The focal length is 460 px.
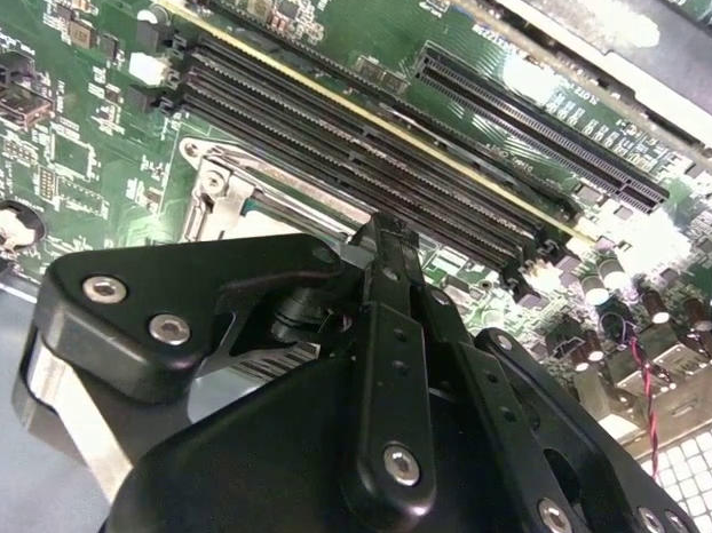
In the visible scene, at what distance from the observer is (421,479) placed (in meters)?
0.06

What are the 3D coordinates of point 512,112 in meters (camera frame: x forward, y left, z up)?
(0.132, -0.046, 0.045)

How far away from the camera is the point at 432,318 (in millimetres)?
113

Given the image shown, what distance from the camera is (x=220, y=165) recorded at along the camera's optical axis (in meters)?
0.17

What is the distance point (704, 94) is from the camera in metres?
0.07

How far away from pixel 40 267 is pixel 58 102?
0.09 metres

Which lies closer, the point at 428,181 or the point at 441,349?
the point at 441,349

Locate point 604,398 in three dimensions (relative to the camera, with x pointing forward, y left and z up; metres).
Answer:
(0.186, -0.103, -0.054)

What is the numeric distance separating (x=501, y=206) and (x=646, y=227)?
0.05m

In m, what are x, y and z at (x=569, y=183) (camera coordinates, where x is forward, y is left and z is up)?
(0.154, -0.073, 0.028)

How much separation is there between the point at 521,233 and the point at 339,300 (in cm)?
8.8

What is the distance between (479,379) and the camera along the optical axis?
0.09 m

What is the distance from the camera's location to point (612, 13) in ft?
0.22

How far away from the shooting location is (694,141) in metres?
0.07

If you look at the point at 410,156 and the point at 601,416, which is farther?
the point at 601,416

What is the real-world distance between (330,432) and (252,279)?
35 millimetres

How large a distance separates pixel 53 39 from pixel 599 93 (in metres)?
0.17

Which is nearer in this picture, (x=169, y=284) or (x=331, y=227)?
(x=169, y=284)

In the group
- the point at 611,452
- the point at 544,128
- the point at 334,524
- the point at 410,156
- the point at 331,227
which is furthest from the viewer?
the point at 331,227

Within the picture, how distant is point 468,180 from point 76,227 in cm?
17.1

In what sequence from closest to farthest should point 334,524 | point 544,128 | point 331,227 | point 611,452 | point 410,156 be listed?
point 334,524 < point 611,452 < point 544,128 < point 410,156 < point 331,227

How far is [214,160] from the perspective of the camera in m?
0.17

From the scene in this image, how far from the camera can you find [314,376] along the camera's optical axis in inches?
3.14
